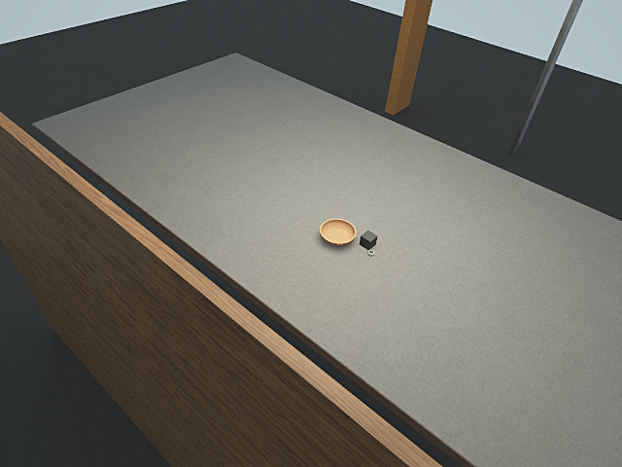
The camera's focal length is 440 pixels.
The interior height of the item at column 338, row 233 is 0.8 inches.
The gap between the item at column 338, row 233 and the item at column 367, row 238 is 0.5 inches.
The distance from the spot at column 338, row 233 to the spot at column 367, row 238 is 3.3 inches.
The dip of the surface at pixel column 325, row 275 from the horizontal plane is 0 deg.
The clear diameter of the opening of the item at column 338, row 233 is 3.4 inches.
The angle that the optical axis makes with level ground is 43 deg.
